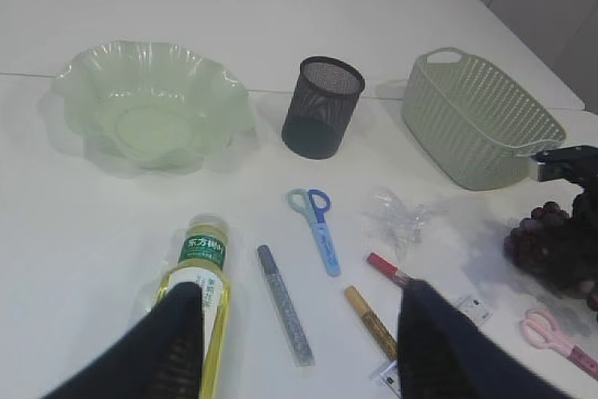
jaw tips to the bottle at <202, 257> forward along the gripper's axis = 31.3 cm
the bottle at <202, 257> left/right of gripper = left
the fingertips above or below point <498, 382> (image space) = above
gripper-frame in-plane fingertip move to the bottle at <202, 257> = 8.4 cm to the left / 16.3 cm down
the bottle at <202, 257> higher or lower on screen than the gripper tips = higher
